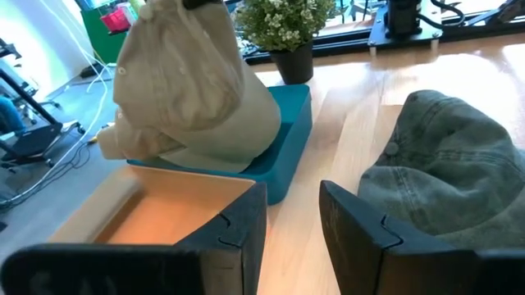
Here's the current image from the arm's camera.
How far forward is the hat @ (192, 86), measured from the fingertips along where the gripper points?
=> 19 cm
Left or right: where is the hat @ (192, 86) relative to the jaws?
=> left
